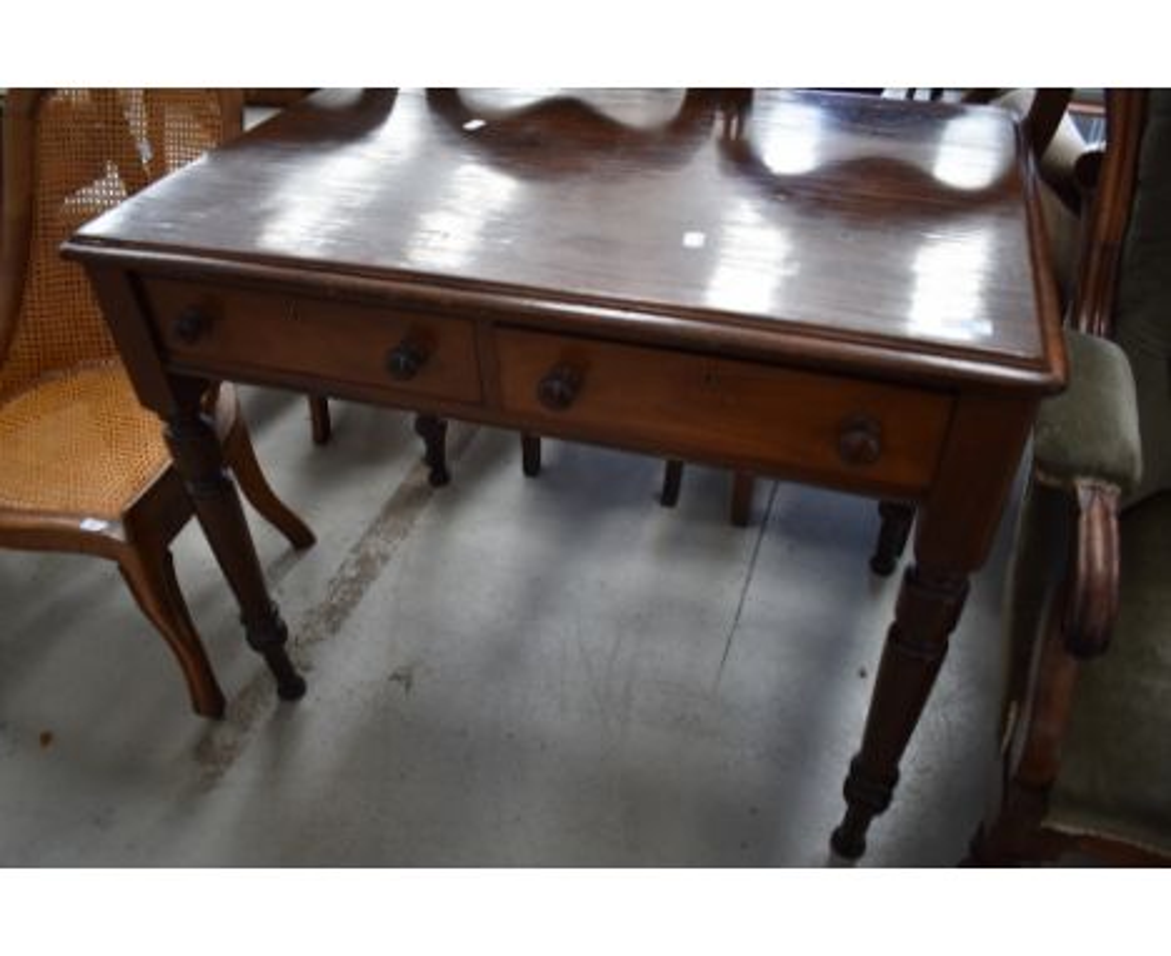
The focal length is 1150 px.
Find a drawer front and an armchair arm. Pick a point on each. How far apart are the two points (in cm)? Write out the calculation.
Drawer front: at (726, 409), depth ~ 113.4 cm
Armchair arm: at (1092, 479), depth ~ 112.7 cm
Offset across the image ~ 36.5 cm
Depth offset = 113.4 - 112.7 = 0.7 cm
Straight-line distance = sqrt(offset across the image**2 + depth offset**2) = sqrt(36.5**2 + 0.7**2) = 36.5 cm
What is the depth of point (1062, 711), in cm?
115.4
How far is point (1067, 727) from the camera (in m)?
1.180
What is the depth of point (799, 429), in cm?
111.8
